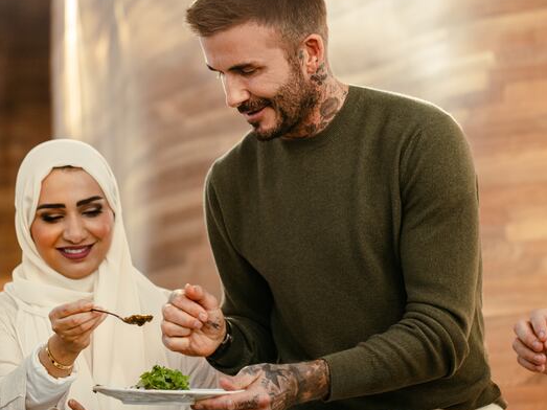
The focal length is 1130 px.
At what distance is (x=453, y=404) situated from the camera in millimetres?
2611

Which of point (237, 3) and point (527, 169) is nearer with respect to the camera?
point (237, 3)

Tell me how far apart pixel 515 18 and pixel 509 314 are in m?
1.17

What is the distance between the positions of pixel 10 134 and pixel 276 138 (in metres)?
6.58

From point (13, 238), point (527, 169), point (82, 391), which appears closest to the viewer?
point (82, 391)

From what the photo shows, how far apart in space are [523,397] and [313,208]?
209 centimetres

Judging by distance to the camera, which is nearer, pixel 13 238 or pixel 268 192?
pixel 268 192

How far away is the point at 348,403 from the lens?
2607 millimetres

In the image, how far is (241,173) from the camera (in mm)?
2815

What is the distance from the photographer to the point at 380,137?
2.64m

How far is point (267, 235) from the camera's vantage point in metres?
2.71

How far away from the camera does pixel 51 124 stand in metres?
9.02

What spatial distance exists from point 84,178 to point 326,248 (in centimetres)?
101

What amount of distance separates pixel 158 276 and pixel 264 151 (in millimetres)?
3070

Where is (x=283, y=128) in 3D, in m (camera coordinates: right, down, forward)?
(0.02, -0.18, 2.62)

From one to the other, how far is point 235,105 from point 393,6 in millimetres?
2271

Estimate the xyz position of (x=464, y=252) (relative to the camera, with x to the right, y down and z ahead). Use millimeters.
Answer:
(422, 105, 2493)

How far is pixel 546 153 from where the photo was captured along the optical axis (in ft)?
14.4

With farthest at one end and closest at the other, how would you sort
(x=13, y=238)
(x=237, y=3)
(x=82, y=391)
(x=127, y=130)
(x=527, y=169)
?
1. (x=13, y=238)
2. (x=127, y=130)
3. (x=527, y=169)
4. (x=82, y=391)
5. (x=237, y=3)

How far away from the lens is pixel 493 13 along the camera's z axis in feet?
14.8

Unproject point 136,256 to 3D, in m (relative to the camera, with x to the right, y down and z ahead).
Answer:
(-0.74, 0.28, 6.11)

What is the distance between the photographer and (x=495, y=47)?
14.8 feet

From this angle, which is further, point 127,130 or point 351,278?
point 127,130
